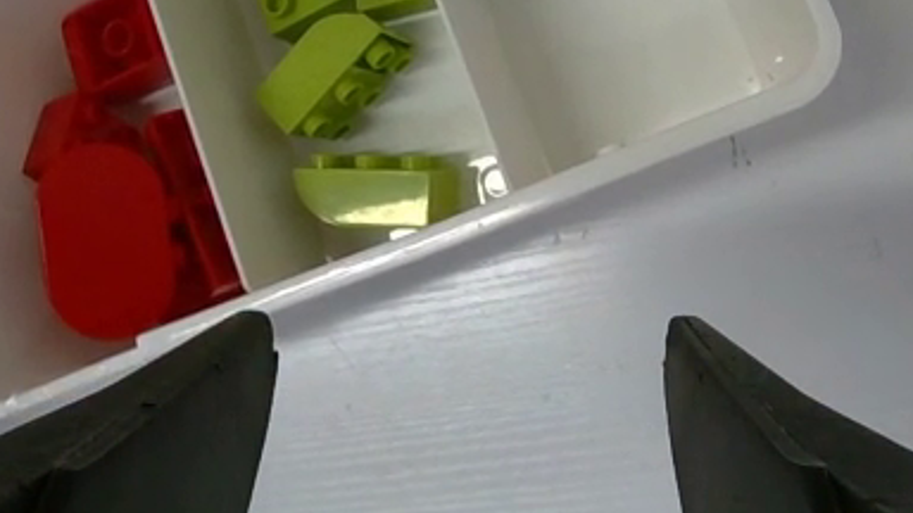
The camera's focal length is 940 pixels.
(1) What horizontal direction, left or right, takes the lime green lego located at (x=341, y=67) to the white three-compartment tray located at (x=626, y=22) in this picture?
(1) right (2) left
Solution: 1
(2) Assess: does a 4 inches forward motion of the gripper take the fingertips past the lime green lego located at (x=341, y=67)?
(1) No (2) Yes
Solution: 1
